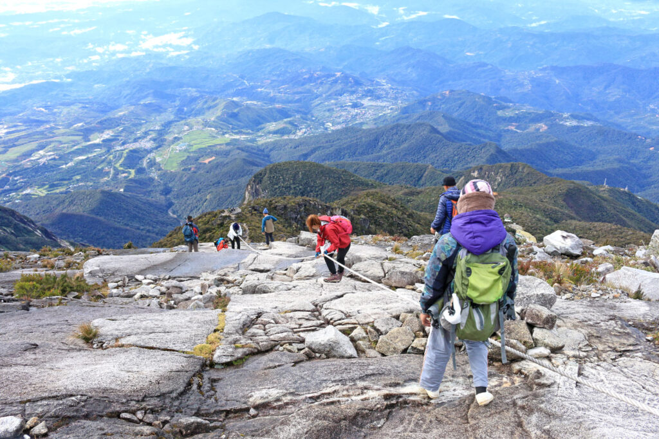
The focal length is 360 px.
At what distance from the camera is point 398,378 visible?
18.0 ft

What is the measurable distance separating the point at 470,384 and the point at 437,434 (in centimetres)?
131

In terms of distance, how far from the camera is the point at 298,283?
1123cm

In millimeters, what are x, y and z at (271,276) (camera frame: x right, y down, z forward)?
(-2030, 2018, 12734)

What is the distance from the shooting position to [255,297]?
387 inches

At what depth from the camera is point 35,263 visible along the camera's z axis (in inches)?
673

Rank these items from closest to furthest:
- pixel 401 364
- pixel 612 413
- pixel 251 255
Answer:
pixel 612 413
pixel 401 364
pixel 251 255

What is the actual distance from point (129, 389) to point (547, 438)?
5.27 m

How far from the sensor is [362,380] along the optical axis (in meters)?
5.45

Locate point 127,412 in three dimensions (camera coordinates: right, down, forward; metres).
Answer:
(-2.56, 2.45, 4.58)

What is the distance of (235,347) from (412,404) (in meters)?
3.27

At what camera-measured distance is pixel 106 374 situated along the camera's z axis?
5164 millimetres

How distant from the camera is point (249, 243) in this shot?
81.1 ft

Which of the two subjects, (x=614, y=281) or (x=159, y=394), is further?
(x=614, y=281)

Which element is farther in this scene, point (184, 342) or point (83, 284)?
point (83, 284)

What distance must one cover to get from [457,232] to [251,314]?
5322mm

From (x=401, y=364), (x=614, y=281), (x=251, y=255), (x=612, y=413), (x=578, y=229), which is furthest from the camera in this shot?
(x=578, y=229)

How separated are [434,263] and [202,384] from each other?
3.95m

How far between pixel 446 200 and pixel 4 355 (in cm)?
918

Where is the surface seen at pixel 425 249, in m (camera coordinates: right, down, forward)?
(5.10, 1.57, 19.14)

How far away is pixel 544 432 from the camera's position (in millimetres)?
4172

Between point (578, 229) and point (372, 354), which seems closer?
point (372, 354)

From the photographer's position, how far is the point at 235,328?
7.36m
